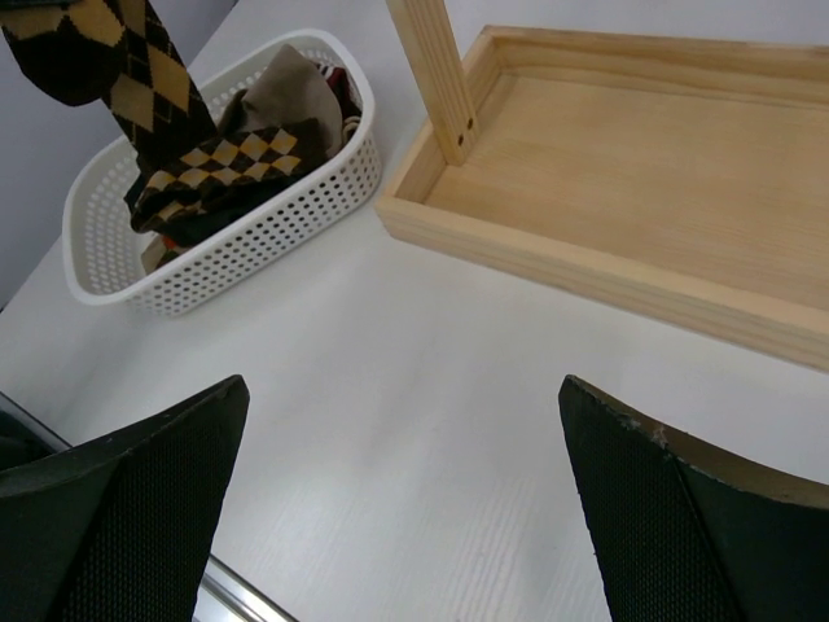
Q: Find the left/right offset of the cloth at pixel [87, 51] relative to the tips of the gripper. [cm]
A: left by 22.2cm
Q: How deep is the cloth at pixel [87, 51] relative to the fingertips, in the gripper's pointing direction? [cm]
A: 28.4cm
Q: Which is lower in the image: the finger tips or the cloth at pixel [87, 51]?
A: the finger tips
